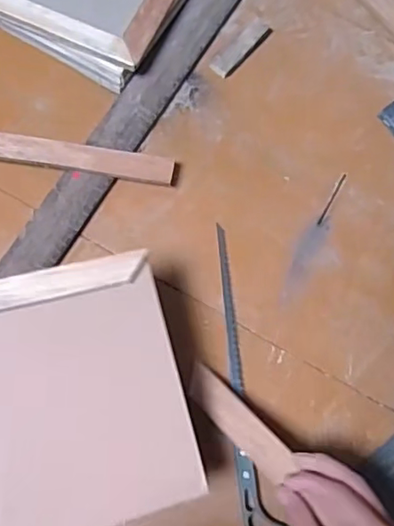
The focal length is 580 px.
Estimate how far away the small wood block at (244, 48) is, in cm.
67.8
